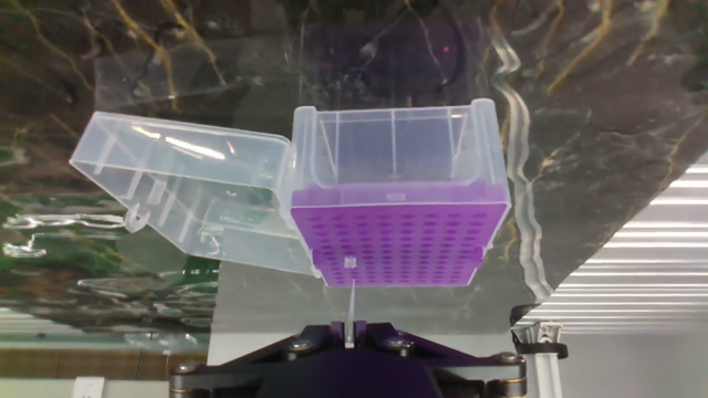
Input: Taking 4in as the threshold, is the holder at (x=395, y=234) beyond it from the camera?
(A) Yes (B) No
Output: A
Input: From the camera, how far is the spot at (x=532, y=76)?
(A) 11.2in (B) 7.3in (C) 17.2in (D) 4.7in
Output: B
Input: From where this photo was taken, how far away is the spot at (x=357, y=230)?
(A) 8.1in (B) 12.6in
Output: A
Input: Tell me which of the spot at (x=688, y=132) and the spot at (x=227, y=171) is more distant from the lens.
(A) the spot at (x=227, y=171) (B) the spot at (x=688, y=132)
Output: B
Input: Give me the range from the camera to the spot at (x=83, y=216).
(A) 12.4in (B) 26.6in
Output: A
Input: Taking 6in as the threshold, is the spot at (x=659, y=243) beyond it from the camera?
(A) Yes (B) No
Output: A
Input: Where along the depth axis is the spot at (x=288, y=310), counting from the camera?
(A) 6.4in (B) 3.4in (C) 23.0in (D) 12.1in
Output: C
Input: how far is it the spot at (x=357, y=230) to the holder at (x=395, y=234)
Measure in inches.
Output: 0.6in
